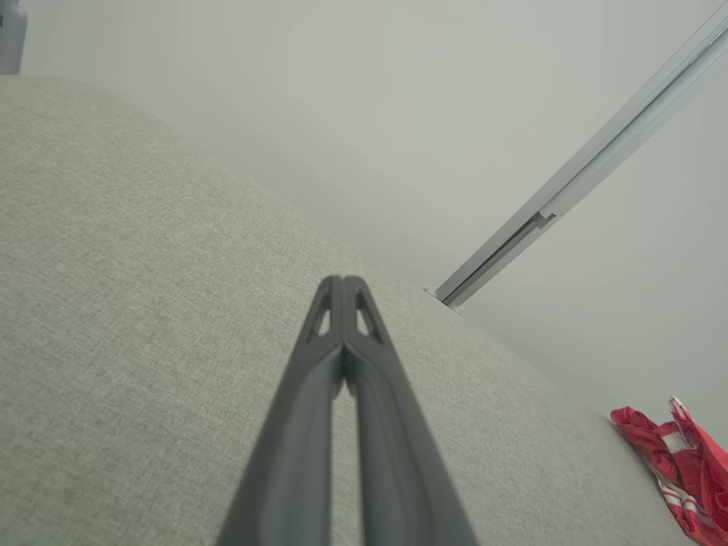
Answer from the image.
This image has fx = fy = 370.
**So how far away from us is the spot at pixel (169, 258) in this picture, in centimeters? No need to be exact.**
25 cm

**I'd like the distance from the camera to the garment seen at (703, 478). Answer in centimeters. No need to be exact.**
43 cm

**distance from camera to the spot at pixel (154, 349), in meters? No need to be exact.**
0.20 m

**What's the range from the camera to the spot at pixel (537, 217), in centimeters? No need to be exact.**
70 cm

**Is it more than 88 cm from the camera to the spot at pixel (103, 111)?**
no

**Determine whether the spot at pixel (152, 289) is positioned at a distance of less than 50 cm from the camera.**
yes

